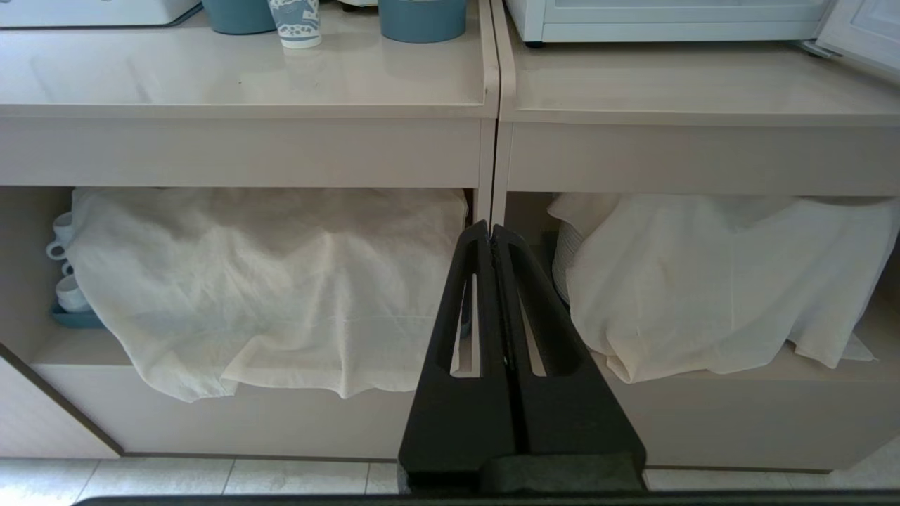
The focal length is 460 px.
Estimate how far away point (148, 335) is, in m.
0.801
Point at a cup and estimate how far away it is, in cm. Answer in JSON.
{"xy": [298, 37], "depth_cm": 56.9}
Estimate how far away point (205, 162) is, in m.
0.508
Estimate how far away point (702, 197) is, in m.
0.652
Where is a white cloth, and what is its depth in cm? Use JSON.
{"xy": [711, 276], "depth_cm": 72.3}
